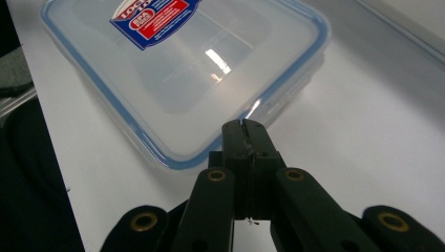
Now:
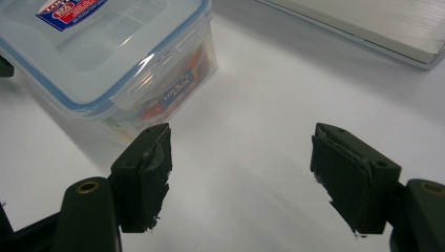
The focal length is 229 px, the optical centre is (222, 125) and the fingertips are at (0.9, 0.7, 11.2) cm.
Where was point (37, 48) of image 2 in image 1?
[114, 68]
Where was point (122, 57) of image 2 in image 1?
[219, 98]
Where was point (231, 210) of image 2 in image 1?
out of view
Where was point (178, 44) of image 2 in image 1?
[290, 90]
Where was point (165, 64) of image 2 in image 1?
[270, 113]
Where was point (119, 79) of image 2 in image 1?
[220, 129]
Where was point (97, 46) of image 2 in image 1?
[186, 79]
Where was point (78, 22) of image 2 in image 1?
[161, 39]
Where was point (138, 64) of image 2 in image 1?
[242, 111]
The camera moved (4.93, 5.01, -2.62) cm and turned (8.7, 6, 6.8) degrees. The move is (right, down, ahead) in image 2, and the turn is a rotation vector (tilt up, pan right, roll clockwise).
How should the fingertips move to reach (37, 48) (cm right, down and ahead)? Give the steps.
In image 1: (114, 68)
Lens distortion: small
Corrected for the turn = (114, 68) rotated by (-8.7, -6, -6.8) degrees = (82, 117)
Disparity in y = 117 - 48 = 69 px
Pixels from centre = 117 - 125 = -8 px
Depth = (focal length * move down - pixels from centre * move ahead) / disparity = (229 * 5.01 - (-8) * (-2.62)) / 69 = (1147.29 - 20.96) / 69 = 1126.33 / 69 = 16.3 cm
Right of the camera: about -13.3 cm
Down from the camera: about -5.6 cm
From the fingertips = (right, down, depth) - fingertips = (-13.3, -5.6, 16.3) - (0.9, 0.7, 11.2) = (-14.2, -6.3, 5.1) cm
Between the fingers? no
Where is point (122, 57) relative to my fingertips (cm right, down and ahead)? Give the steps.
In image 1: (219, 98)
Lens distortion: small
Corrected for the turn = (219, 98) rotated by (-8.7, -6, -6.8) degrees = (194, 135)
Disparity in y = 135 - 57 = 78 px
Pixels from centre = 135 - 125 = 10 px
Depth = (focal length * move down - pixels from centre * move ahead) / disparity = (229 * 5.01 - 10 * (-2.62)) / 78 = (1147.29 - (-26.2)) / 78 = 1173.49 / 78 = 15.0 cm
Right of the camera = (x - centre x) * depth / focal length = (122 - 222) * 15.0 / 229 = -6.6 cm
Down from the camera = (y - centre y) * depth / focal length = (57 - 125) * 15.0 / 229 = -4.5 cm
From the fingertips = (right, down, depth) - fingertips = (-6.6, -4.5, 15.0) - (0.9, 0.7, 11.2) = (-7.5, -5.2, 3.8) cm
Between the fingers? no
